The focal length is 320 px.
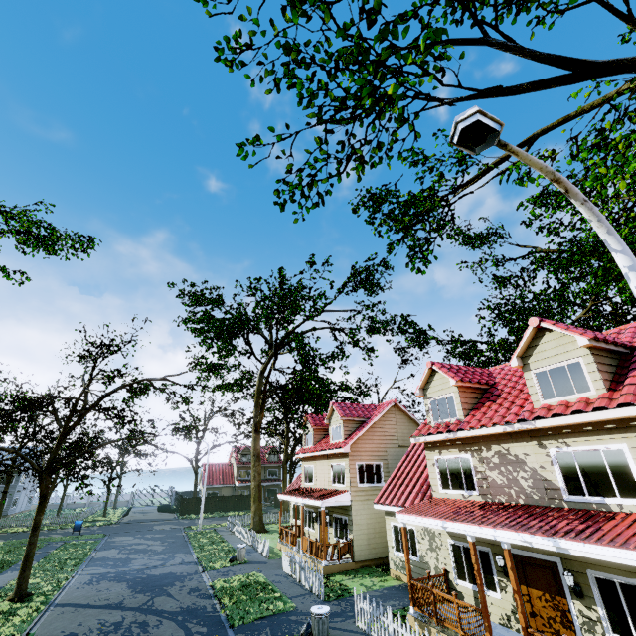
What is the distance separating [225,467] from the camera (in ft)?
187

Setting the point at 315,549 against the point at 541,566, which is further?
the point at 315,549

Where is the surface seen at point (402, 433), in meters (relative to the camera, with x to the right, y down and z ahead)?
(6.06, 8.25, 22.67)

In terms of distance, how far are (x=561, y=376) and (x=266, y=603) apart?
14876 millimetres

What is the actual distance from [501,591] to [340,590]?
7671mm

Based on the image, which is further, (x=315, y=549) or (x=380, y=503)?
(x=315, y=549)

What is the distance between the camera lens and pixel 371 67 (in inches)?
225

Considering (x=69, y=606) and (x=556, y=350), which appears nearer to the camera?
(x=556, y=350)

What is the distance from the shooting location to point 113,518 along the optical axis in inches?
1698

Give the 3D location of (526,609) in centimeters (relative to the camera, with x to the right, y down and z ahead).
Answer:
(640, 896, 977)

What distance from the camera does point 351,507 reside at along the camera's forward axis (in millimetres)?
19094

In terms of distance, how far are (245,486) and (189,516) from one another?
12.3 metres

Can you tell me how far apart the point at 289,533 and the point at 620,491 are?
2013 cm

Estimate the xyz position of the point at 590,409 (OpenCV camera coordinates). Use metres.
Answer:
(7.43, 2.50, 8.66)

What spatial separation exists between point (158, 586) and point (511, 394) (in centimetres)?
1980

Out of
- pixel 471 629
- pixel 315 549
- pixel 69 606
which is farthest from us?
pixel 315 549

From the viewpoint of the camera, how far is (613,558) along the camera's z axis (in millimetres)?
6652

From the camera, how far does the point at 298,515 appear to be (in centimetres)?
2788

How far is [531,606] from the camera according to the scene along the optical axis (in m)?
9.66

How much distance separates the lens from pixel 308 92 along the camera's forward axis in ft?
20.2

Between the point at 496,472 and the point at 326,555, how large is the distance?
11.6 meters

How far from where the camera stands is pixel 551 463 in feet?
32.0

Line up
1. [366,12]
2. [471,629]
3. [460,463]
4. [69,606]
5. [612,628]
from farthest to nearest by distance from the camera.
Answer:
[69,606] → [460,463] → [471,629] → [612,628] → [366,12]
